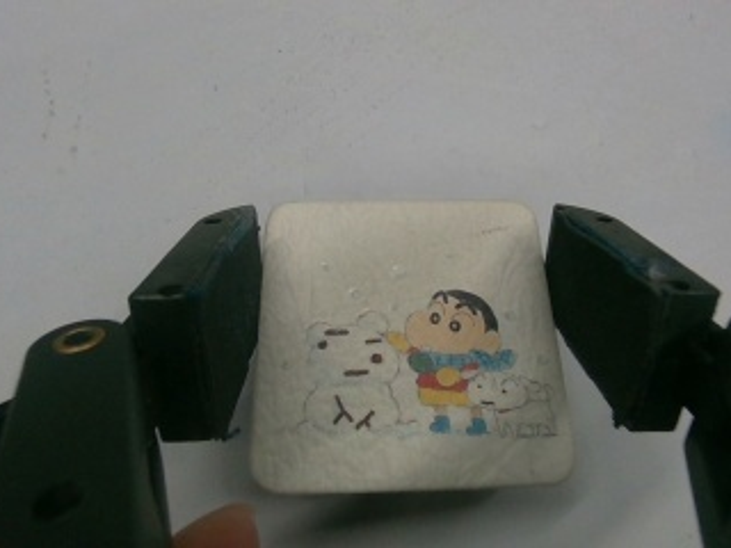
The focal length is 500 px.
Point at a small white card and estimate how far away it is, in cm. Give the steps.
Location: (410, 398)
Edges: (259, 349), (556, 344)
Size in pixels = sqrt((556 - 259)**2 + (349 - 344)**2) = 297 px
True size ~ 5.4 cm
Distance from the camera = focal length * true size / size in pixels = 500 * 5.4 / 297 = 9.1 cm
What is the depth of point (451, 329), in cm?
9.0
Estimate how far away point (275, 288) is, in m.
0.093
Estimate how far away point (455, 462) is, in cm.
8.1
